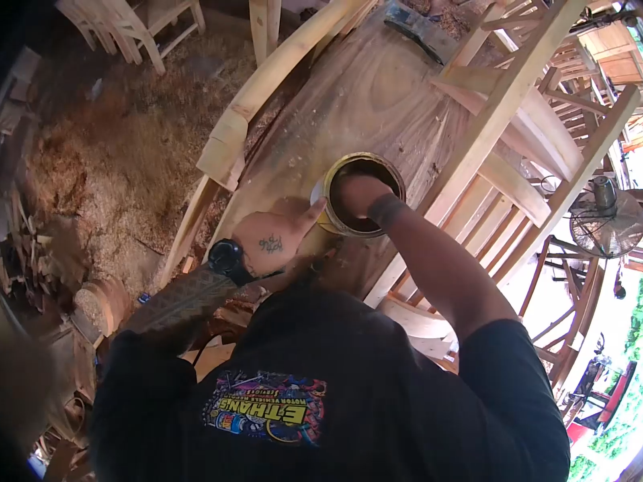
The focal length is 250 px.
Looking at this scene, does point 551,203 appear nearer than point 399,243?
No

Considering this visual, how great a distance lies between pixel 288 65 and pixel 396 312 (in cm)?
59.4

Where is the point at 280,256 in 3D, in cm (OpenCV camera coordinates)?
(-5.9, 2.2, 35.0)

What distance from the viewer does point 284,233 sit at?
35.8 cm

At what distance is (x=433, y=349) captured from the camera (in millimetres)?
697

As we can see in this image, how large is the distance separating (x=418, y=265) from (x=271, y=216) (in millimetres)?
233

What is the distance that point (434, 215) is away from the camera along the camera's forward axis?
459 mm

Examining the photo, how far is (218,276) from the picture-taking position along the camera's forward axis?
0.309m

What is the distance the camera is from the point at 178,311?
0.289 meters

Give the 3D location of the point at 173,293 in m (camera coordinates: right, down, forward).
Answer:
(-0.206, 0.070, 0.294)

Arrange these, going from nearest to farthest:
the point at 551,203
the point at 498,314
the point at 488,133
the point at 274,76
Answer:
the point at 498,314 < the point at 274,76 < the point at 488,133 < the point at 551,203

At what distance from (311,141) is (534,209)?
0.577 m

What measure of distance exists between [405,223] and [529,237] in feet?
1.344

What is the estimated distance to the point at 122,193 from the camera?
919 millimetres

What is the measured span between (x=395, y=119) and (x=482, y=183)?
33.3 cm

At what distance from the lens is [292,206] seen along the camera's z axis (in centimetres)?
60.8

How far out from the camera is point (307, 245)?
613mm

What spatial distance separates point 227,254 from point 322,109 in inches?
18.99

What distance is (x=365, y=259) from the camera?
615 millimetres

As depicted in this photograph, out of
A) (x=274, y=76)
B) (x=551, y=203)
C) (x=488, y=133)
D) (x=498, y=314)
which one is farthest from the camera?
(x=551, y=203)

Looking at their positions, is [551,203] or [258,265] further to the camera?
[551,203]

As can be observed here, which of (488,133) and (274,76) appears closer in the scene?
(274,76)

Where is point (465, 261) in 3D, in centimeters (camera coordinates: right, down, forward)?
(19.3, 2.7, 29.3)
